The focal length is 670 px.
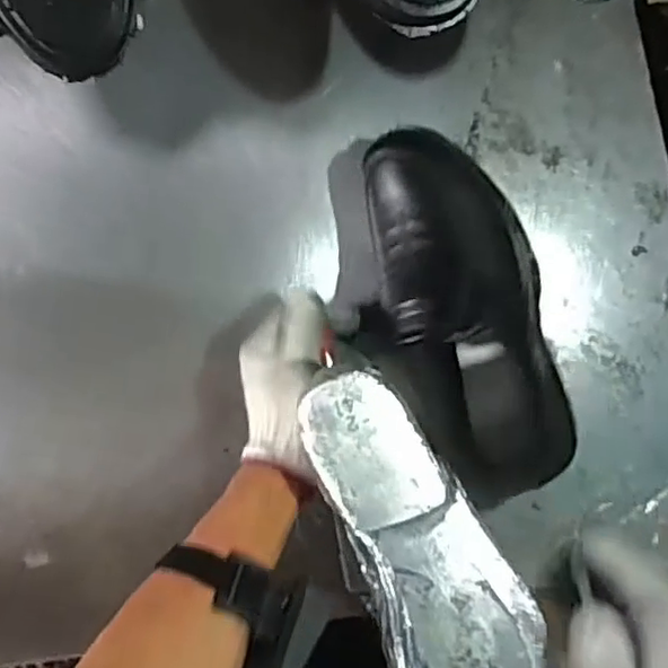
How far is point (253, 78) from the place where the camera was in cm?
55.7

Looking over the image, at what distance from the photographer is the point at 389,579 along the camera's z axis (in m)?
0.414

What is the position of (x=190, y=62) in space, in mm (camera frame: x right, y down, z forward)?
(-124, -234, 551)

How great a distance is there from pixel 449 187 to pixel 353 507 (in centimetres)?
23.8

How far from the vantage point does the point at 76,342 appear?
22.79 inches

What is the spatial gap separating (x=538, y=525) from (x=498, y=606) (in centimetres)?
21.1

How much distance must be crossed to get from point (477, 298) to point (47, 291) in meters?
0.361

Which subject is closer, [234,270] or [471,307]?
[471,307]

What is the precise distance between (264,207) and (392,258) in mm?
131

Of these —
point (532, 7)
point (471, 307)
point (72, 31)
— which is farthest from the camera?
point (532, 7)

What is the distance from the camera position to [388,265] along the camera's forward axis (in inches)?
20.10

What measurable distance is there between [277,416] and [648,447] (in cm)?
31.8

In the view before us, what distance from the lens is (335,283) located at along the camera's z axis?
57.2 cm

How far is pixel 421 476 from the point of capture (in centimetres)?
41.1

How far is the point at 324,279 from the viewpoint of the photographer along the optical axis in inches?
22.52

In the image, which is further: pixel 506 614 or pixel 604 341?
pixel 604 341

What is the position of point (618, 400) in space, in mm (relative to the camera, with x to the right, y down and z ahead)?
(224, 50, 600)

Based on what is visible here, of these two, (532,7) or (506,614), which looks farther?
(532,7)

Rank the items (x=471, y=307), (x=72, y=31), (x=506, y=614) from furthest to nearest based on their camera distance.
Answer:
(x=471, y=307), (x=506, y=614), (x=72, y=31)

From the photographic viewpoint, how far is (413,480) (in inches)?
16.19

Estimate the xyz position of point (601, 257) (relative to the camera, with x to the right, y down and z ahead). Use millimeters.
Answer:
(211, -65, 588)

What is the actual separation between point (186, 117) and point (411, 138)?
19.7 cm

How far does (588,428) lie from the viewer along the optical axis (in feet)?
1.967
